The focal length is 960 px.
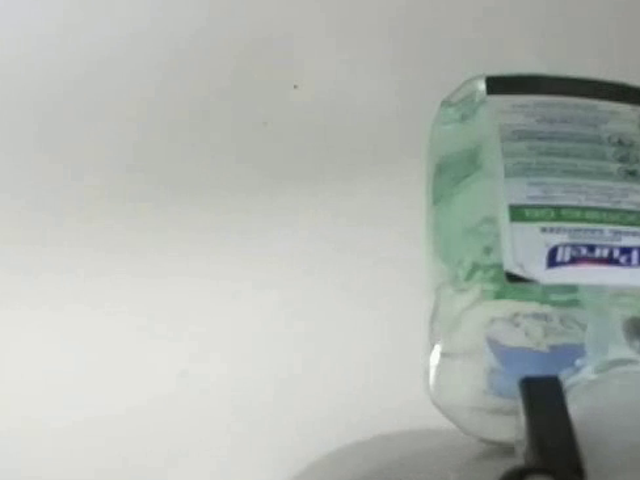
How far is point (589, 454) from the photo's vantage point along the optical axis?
148 mm

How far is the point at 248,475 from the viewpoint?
1.315ft

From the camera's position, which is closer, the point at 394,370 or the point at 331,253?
the point at 331,253

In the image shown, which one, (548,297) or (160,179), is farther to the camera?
(160,179)

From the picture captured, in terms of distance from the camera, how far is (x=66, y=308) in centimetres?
35.4

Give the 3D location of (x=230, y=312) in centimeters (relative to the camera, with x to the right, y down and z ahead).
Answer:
(-3.1, 2.7, 35.4)

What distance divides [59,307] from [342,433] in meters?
0.118

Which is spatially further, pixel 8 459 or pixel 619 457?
pixel 8 459

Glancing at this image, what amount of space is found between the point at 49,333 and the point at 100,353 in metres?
0.019

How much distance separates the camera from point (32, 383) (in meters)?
0.374

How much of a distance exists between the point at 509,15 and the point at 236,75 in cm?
8.4

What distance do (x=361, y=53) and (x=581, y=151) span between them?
113 mm

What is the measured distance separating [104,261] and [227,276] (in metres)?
0.041

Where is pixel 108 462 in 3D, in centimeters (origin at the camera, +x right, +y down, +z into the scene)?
(-8.4, 9.0, 39.7)

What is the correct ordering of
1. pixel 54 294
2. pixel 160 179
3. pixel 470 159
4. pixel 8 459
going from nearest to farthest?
pixel 470 159, pixel 160 179, pixel 54 294, pixel 8 459

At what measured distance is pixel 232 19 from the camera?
29.4 centimetres

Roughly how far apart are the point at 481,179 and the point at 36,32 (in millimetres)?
158

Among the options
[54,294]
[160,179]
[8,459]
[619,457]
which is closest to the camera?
[619,457]

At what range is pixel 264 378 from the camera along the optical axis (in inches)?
14.62

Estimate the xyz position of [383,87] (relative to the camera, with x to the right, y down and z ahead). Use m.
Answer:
(0.020, -0.047, 0.304)

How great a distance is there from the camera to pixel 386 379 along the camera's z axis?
14.64 inches

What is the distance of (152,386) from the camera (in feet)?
1.228

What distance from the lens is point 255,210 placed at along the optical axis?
330 millimetres
